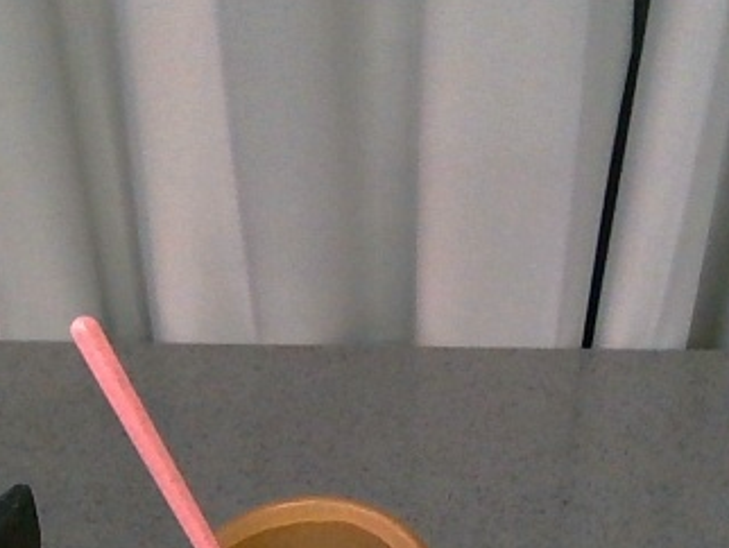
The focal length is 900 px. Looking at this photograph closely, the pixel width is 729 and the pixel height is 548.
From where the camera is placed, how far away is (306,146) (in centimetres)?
58.1

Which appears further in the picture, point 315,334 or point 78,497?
point 315,334

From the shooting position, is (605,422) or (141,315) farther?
(141,315)

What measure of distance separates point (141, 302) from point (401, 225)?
0.673ft

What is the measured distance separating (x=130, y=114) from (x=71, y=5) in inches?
2.98

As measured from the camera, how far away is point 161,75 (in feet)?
1.80

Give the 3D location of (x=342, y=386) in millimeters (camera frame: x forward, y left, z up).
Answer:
(599, 15, -75)

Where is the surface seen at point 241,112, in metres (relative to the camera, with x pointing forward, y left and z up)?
(0.552, 0.076, 0.099)

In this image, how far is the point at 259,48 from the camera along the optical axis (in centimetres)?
53.8

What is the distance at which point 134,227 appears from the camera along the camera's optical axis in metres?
0.65

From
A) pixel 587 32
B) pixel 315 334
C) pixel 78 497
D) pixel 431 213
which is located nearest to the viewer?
pixel 78 497

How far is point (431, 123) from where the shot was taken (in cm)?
56.9

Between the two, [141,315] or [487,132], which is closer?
[487,132]

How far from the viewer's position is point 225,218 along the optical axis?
0.59m

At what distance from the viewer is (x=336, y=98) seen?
57.5cm

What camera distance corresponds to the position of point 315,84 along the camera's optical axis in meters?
0.56

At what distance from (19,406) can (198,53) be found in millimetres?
253

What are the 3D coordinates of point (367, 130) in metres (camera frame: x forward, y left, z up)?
(0.600, -0.002, 0.094)

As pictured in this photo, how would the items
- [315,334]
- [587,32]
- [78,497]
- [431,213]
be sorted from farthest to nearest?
1. [315,334]
2. [431,213]
3. [587,32]
4. [78,497]

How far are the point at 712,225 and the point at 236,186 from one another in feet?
1.07

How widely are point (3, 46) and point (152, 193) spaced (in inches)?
5.10

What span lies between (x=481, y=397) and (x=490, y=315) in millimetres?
72

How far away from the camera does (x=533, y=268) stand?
2.027 feet
